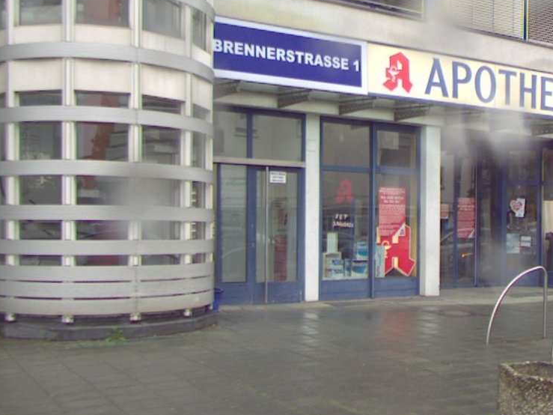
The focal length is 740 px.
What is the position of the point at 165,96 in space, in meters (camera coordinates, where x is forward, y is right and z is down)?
(8.98, -1.29, -1.26)

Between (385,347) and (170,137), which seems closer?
(385,347)

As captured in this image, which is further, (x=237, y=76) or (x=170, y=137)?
(x=237, y=76)

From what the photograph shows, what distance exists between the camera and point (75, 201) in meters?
8.49

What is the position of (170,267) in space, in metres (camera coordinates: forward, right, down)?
(8.80, -1.23, 0.68)

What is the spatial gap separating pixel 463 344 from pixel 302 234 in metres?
4.52

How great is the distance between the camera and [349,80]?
12390 millimetres

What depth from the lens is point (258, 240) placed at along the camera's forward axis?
535 inches

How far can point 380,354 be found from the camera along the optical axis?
24.6 ft

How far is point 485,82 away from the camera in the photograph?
45.5 feet

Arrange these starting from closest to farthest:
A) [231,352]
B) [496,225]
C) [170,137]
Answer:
[231,352] < [170,137] < [496,225]

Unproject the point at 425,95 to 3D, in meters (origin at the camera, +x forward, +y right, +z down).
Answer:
(13.13, 2.66, -1.92)

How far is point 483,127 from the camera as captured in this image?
14.2 metres

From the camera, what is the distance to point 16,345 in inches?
310

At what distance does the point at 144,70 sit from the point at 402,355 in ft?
14.0

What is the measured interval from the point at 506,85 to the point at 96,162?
28.9 ft

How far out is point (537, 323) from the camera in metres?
9.98

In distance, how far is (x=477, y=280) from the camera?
626 inches

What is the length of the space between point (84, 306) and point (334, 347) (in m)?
2.80

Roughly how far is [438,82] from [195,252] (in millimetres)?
5679

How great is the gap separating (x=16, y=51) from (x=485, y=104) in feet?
28.3

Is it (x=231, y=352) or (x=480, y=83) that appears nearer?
(x=231, y=352)

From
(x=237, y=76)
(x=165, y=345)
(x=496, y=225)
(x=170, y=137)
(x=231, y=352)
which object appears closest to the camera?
(x=231, y=352)
